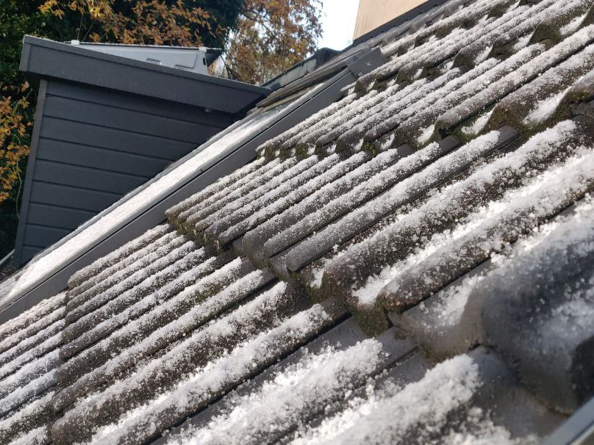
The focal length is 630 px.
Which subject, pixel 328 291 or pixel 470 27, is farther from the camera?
pixel 470 27

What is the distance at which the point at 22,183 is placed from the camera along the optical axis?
38.1ft

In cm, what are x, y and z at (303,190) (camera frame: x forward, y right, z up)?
(206, 2, 10)

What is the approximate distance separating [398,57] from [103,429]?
104 inches

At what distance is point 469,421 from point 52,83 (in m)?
6.03

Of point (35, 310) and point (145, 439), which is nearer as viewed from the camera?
point (145, 439)

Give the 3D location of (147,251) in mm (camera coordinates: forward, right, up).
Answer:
(2785, -651, -127)

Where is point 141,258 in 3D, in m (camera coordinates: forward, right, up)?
(2.70, -0.65, -0.15)

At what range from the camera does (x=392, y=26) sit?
226 inches

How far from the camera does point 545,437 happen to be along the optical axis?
682 millimetres

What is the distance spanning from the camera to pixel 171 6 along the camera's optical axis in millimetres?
14107

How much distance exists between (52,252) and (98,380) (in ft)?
9.97

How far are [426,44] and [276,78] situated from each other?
429 cm

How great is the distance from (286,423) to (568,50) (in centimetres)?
132

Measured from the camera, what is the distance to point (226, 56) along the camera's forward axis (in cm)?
1626

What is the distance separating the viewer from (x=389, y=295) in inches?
42.0

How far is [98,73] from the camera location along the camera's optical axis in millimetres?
5902

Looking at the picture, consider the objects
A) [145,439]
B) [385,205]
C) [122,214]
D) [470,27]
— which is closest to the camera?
[145,439]

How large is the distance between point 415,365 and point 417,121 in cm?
110

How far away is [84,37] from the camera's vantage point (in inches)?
507

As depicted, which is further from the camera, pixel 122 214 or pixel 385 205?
pixel 122 214

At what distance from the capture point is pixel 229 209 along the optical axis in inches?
96.6

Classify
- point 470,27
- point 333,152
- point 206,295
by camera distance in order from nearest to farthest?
point 206,295 → point 333,152 → point 470,27
